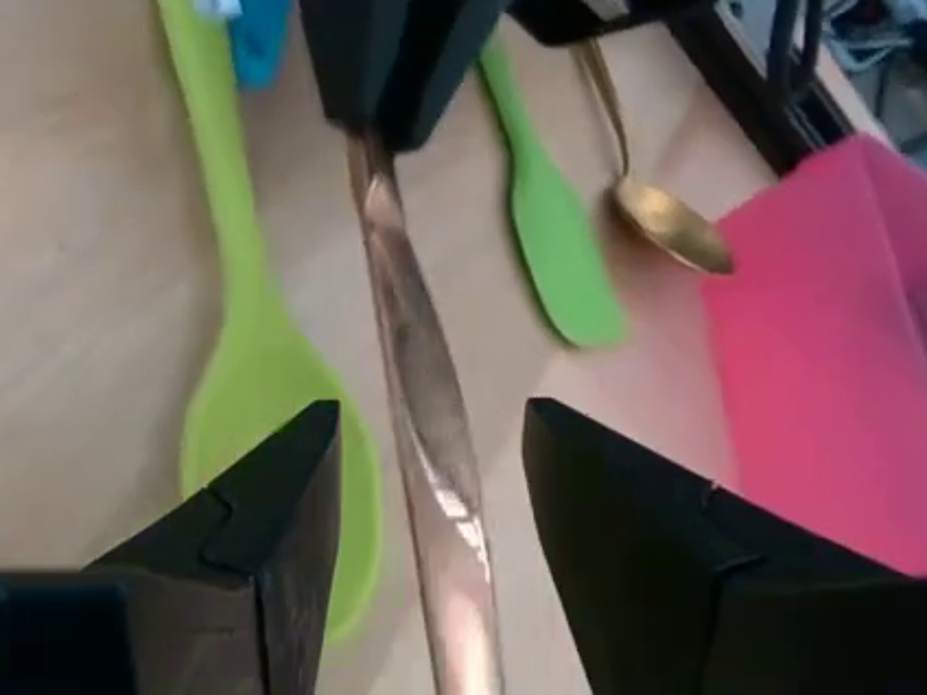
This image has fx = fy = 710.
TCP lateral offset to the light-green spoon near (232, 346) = 1.6 inches to the left
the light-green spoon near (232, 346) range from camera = 6.2 inches
